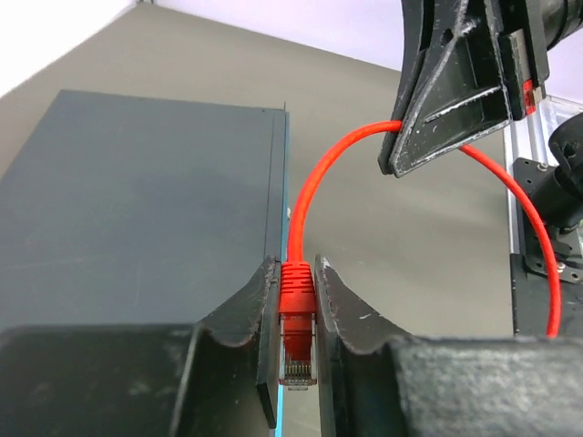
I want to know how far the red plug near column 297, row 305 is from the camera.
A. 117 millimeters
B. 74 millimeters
A
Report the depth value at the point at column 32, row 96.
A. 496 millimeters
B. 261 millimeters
A
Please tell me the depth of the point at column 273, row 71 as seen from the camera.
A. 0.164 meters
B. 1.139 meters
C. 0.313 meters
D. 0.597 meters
D
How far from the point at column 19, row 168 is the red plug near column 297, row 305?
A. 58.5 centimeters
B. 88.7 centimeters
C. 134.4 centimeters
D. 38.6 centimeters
D
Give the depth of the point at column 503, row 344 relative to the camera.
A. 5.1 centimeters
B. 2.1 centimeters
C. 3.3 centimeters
C
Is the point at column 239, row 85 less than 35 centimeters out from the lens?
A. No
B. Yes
A
